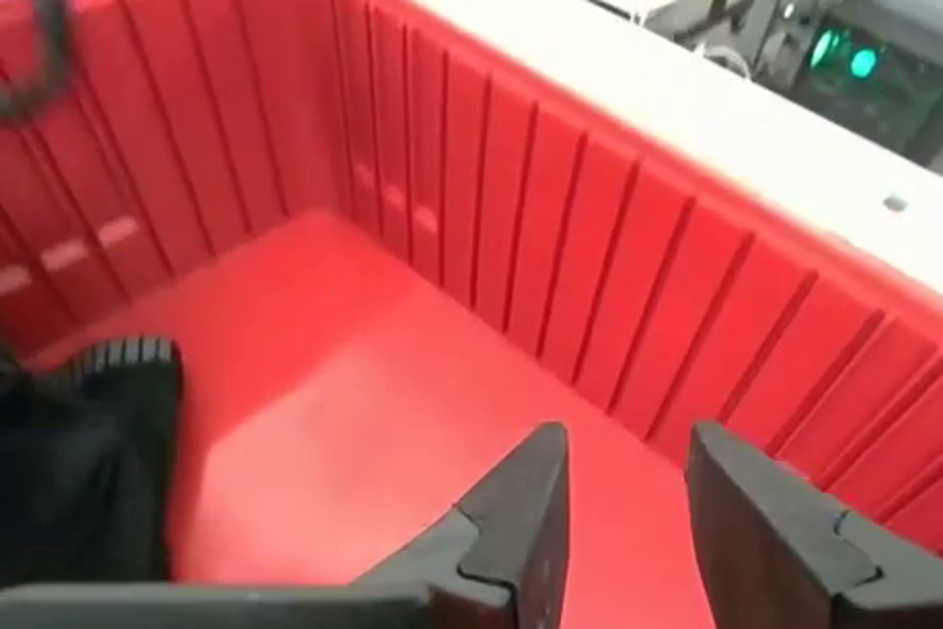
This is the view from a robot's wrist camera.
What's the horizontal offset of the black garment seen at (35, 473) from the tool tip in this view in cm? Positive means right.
-26.4

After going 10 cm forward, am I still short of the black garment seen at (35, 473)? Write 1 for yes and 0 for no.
1

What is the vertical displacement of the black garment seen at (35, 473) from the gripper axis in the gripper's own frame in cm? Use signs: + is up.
-11.6

